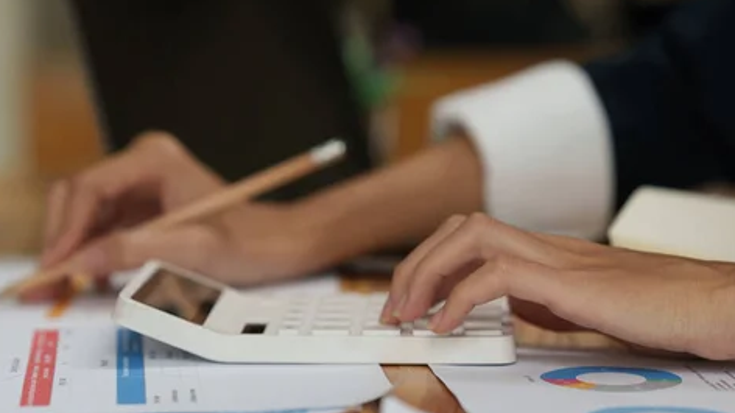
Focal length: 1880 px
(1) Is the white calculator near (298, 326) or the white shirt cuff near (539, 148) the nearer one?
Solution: the white calculator
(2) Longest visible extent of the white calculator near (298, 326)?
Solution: about 16.1 cm
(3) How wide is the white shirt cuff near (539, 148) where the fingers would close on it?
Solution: about 10.0 cm
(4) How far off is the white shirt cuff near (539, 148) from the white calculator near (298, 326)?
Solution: about 26.9 cm
